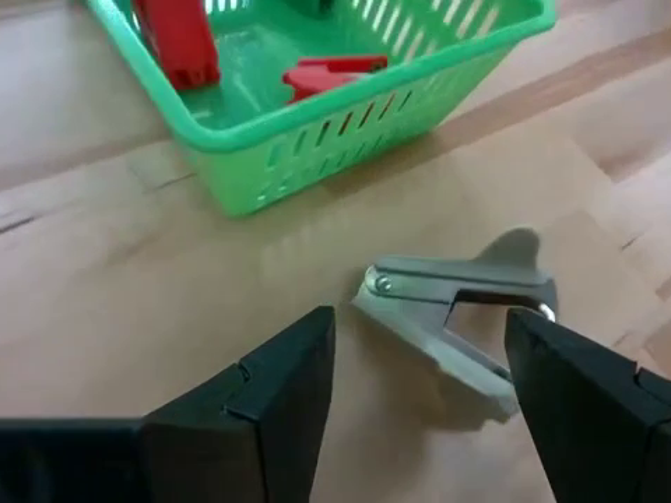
Length of the straight line joining the staple remover seen at <418, 287> and the spot at <670, 74>? Reply in plain English. I get 21.9 cm.
how far apart the spot at <9, 403> and the spot at <71, 362>
Reply in plain English. Estimated: 1.5 cm.
How far off is the spot at <624, 460> from whoever took this picture? Reply in plain English. Approximately 5.8 cm.
For the log: distance between the spot at <624, 460> and the spot at <427, 404>? Reply in plain English. Roughly 7.5 cm in a straight line.
